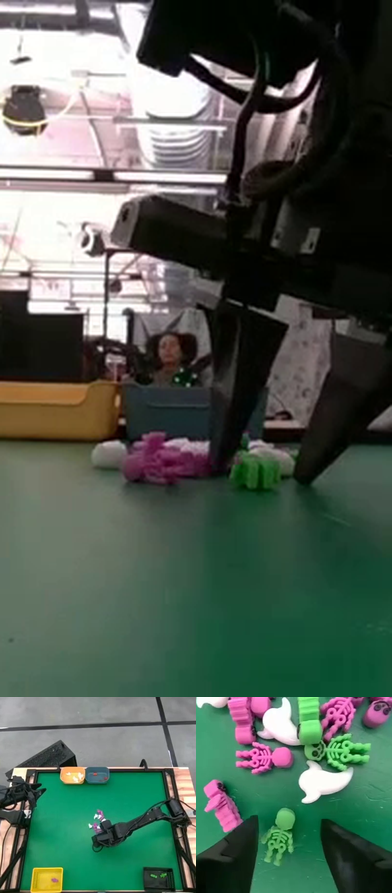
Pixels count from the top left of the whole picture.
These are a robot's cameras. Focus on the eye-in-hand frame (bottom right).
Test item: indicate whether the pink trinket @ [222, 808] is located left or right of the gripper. left
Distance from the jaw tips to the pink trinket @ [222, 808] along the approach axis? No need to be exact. roughly 1 centimeter
